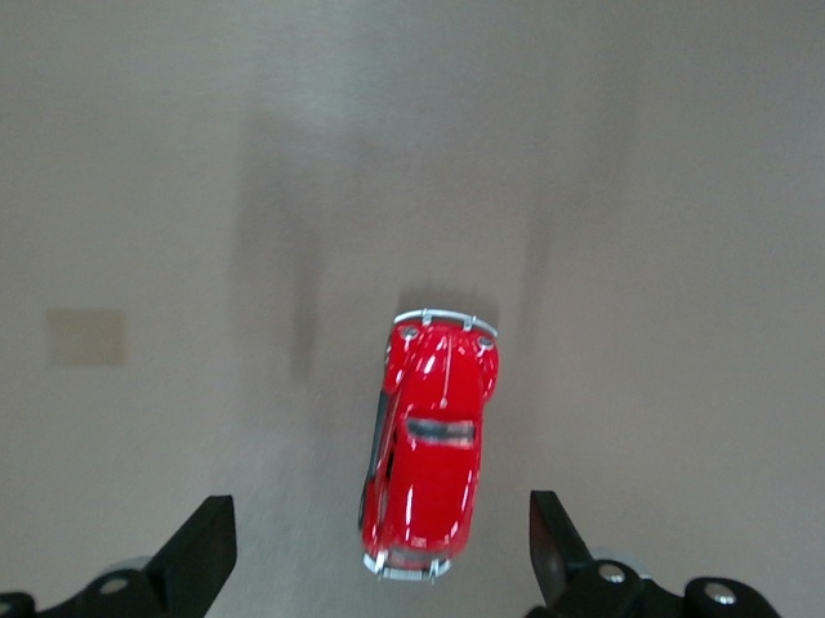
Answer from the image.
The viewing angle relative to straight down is 9 degrees.
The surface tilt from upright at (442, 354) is 66 degrees.
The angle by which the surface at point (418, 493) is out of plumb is 88 degrees.
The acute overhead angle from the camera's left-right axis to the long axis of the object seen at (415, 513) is 80 degrees.
